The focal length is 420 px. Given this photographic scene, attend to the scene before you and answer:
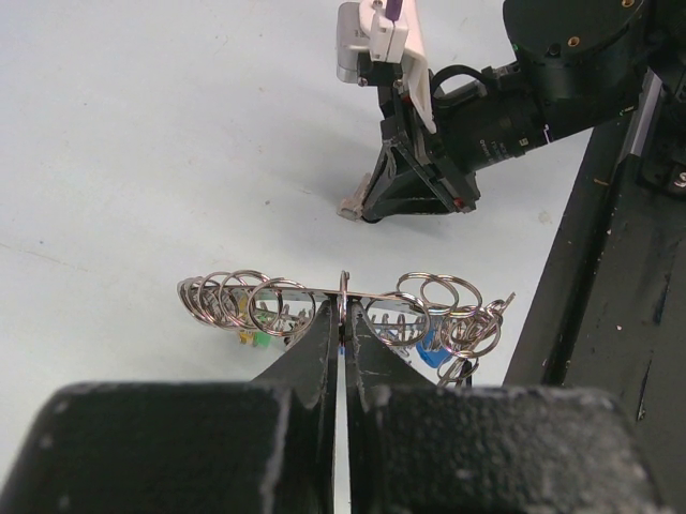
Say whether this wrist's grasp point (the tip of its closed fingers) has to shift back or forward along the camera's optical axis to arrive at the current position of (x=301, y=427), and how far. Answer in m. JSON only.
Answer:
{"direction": "back", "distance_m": 0.105}

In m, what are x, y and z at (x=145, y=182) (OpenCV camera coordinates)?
(-0.189, -0.073, 0.391)

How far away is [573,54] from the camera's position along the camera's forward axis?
0.661 feet

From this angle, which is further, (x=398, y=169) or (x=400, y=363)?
(x=398, y=169)

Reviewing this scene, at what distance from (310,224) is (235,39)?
0.248m

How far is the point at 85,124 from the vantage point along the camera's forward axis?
16.25 inches

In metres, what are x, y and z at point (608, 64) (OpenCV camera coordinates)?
(0.137, -0.102, 0.217)

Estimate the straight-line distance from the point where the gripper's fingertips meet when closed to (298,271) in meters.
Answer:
0.216

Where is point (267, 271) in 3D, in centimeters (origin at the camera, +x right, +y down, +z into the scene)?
(-6.8, 1.0, 36.1)

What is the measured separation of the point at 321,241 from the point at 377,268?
5.6 centimetres

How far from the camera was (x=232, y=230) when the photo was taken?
0.374m

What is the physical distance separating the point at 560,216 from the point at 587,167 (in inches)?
2.80

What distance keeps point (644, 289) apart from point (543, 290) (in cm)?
8.7

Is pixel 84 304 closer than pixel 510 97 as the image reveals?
No

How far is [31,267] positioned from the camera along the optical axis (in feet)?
1.167

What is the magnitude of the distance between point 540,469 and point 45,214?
451 mm

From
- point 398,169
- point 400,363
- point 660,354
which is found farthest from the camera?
point 660,354

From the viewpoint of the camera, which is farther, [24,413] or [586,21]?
[24,413]

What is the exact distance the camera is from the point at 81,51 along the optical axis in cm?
44.7

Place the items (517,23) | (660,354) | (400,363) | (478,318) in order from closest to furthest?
1. (400,363)
2. (478,318)
3. (517,23)
4. (660,354)

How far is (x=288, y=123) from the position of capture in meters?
0.420

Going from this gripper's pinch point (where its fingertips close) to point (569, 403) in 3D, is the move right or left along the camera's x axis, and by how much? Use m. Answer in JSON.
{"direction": "right", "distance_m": 0.020}

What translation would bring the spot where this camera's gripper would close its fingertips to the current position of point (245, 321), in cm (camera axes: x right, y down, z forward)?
(-3.9, 0.7, 2.0)

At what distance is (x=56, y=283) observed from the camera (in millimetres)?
351

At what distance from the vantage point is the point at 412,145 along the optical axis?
27.6 centimetres

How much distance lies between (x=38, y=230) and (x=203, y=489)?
0.431 metres

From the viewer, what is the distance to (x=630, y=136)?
432 millimetres
